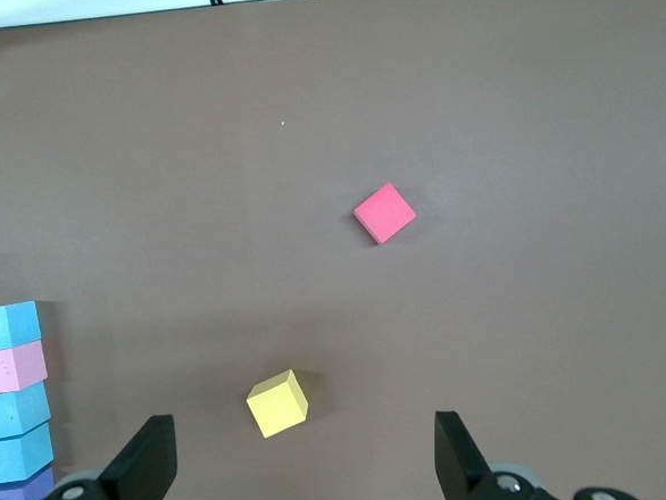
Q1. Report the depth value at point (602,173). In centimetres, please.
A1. 63 centimetres

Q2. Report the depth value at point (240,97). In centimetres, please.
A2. 65 centimetres

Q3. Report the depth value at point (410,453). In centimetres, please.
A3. 65 centimetres

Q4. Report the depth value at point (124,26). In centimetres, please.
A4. 65 centimetres

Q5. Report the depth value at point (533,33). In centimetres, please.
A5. 63 centimetres

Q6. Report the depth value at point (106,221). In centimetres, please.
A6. 66 centimetres

